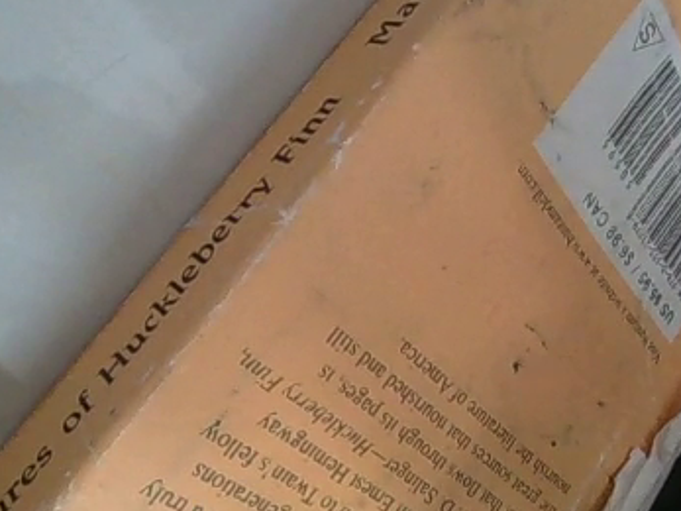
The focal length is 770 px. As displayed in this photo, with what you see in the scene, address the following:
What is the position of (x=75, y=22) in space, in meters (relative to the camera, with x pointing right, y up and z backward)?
(-0.030, 0.026, -0.093)

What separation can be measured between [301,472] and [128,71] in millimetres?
55

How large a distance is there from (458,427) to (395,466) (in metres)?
0.012

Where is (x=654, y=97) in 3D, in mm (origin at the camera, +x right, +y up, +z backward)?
(51, 26, -125)

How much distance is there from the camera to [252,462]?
0.098 meters

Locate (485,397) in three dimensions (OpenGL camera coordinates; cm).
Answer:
(2.3, -2.2, -11.7)

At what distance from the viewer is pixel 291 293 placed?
0.097m

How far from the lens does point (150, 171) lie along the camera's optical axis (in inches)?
4.05

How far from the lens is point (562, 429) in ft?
0.420

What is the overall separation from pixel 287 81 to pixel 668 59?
0.063m

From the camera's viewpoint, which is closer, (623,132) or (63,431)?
(63,431)

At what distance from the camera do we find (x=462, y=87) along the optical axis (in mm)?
105

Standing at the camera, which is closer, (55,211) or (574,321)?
(55,211)

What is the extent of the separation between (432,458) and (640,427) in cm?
5.0

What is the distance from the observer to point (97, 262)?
0.102 metres

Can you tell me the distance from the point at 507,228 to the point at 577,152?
1.8cm

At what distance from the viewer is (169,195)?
0.346 ft

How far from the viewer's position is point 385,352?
106 mm

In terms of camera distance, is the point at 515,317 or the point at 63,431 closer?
the point at 63,431

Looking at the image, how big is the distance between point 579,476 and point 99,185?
93 millimetres

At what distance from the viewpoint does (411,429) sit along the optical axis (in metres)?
0.111
